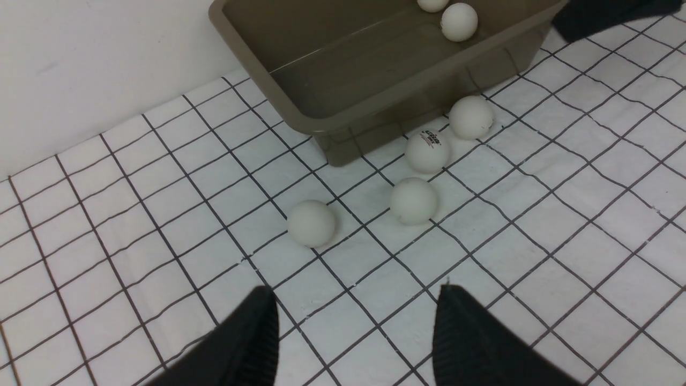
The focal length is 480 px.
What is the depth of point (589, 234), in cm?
39.5
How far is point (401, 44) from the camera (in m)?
0.561
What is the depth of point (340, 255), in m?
0.405
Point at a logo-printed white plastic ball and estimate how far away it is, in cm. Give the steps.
Position in the image: (427, 149)
Edges: (405, 151), (450, 151)
Span in the image = 450 - 405 = 45 px
Real span ≈ 4.0 cm
Distance from the camera = focal length * real span / span in the image = 480 * 4.0 / 45 = 42.7 cm
